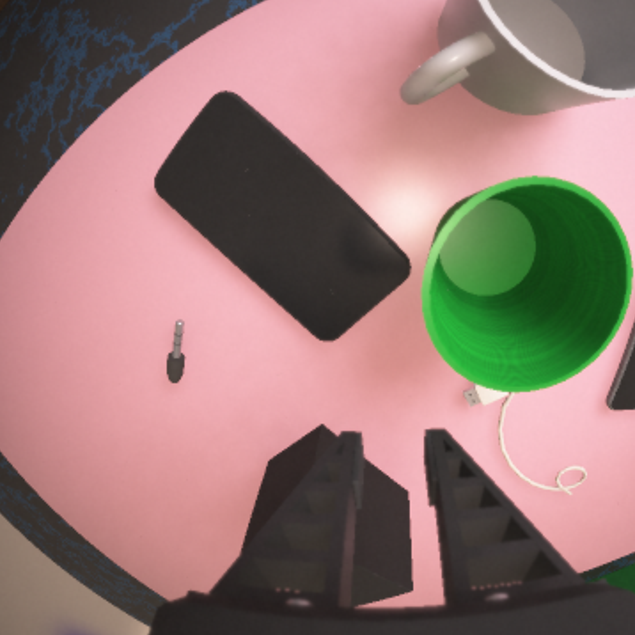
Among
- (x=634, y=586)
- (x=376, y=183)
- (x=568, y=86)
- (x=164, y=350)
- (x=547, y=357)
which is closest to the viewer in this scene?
(x=568, y=86)

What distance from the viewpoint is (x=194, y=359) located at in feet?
0.834

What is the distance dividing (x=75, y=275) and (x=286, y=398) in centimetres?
19.6

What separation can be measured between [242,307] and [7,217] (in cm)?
132.6

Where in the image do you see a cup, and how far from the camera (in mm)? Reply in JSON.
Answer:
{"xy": [525, 282], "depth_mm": 182}

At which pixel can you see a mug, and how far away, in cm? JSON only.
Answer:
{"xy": [548, 18], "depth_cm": 12.0}

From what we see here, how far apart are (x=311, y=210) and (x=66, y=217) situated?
0.191 metres

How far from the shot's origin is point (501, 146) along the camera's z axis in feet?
0.532

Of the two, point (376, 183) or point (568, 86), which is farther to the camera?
point (376, 183)

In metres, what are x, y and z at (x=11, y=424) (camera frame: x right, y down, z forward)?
(-0.435, 0.121, 0.361)

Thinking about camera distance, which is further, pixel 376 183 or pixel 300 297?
pixel 300 297

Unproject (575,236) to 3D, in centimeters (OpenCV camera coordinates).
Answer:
(11.5, -4.2, 13.2)

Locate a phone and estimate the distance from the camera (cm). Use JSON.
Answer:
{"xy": [279, 217], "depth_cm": 19.4}

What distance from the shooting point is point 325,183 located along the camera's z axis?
182 mm

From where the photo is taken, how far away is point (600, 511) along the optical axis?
26.1 cm

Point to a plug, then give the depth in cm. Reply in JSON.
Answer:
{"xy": [481, 394], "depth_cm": 21.7}

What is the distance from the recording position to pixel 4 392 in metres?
0.333

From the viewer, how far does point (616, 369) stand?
0.197 m

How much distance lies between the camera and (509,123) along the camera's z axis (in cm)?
15.6

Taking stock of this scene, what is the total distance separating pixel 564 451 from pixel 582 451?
2.0 centimetres

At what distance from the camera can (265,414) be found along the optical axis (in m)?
0.265

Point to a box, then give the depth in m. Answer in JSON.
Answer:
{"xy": [373, 522], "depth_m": 0.220}
